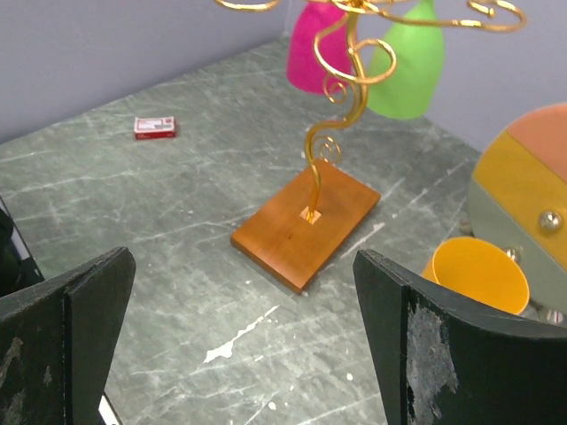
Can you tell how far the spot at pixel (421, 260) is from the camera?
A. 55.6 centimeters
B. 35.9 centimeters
A
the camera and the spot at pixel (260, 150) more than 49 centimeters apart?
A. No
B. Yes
B
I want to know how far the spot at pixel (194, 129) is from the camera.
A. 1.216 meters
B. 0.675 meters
B
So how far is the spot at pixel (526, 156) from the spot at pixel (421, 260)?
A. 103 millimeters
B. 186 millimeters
B
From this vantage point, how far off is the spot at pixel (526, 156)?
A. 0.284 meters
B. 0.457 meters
B
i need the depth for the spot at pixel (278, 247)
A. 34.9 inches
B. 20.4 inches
B
